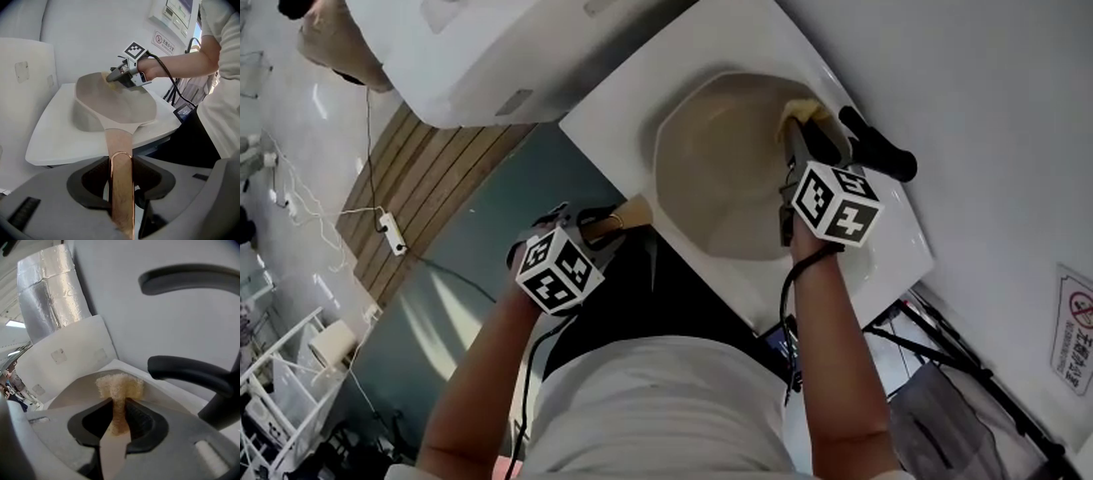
Distance of the yellowish scrub sponge at (119, 384) from the lens in centimetres? A rough figure will do.
roughly 11cm
Find the distance between the surface at (125, 421) and the camera. I need it in centimetres. A rough figure will do.
roughly 10cm
The surface at (120, 384) nearer to the lens than the surface at (65, 369)?
yep
How far is the surface at (85, 369) away from the yellowish scrub sponge at (119, 384) in centimetres? A rough figure will do.
roughly 29cm
Next: the surface at (85, 369) or the surface at (142, 303), which is closer to the camera?
the surface at (142, 303)
How far from the surface at (125, 421) is the surface at (98, 302) in centimetres? A rough figure will do.
roughly 43cm
Camera distance of the surface at (93, 348) in centimetres? A rough figure will do.
roughly 34cm
the camera and the surface at (98, 302) less than 46cm apart?
yep
